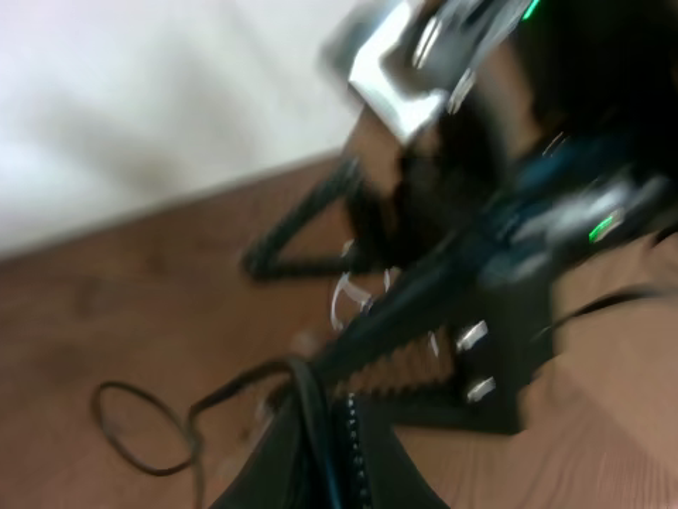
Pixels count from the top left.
[request] Distance from camera to the point at (154, 143): does it exceed 40 inches?
[reply] no
[request] How far apart, point to point, are the point at (44, 91) and the point at (34, 36)?
[reply] approx. 2.0 inches
[request] Who's farther from the camera here, the point at (34, 36) or the point at (204, 204)?
[reply] the point at (204, 204)
[request] Which of the point at (44, 91) and the point at (225, 269) is at the front, depth-wise?
[reply] the point at (44, 91)
[request] I want to know how far the point at (372, 453) is from the camera.
[reply] approx. 2.7 inches
[request] the depth at the point at (660, 368)?
[reply] approx. 27.1 inches
[request] Please determine how far apart the point at (372, 453) and the point at (204, 204) are.
[reply] approx. 23.5 inches
